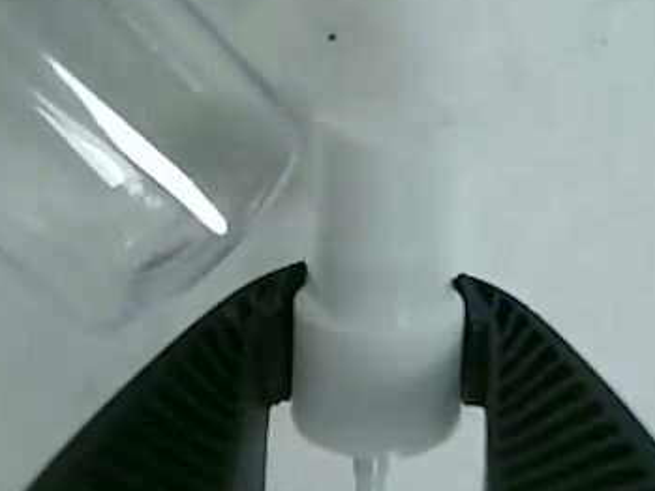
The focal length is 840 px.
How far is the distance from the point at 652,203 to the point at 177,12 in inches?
3.27

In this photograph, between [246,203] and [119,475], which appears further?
[246,203]

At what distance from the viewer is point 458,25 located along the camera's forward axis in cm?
12.7

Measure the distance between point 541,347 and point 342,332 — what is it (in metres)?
0.03

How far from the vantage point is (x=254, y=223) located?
14.5 centimetres

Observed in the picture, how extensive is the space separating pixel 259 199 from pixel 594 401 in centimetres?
6.6

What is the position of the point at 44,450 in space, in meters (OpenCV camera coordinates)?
(-0.054, 0.039, 0.170)

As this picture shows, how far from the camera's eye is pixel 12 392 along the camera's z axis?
0.17 meters

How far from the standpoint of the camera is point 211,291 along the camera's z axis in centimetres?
15.1

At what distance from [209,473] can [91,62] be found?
0.232 feet

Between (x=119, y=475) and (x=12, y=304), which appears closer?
(x=119, y=475)

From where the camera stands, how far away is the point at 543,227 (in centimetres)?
14.1

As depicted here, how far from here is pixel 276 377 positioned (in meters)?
0.12

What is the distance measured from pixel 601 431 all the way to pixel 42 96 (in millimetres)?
98

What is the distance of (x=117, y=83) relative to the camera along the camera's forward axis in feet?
0.44

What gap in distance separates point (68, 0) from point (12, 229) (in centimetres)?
4.1

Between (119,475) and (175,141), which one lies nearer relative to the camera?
(119,475)

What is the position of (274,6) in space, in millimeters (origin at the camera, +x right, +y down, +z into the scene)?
(-8, -36, 128)

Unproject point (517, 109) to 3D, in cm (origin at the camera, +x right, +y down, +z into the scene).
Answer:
(3.0, -2.2, 13.2)

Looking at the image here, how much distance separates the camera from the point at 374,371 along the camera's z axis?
0.12 meters

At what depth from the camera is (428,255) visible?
0.376 ft
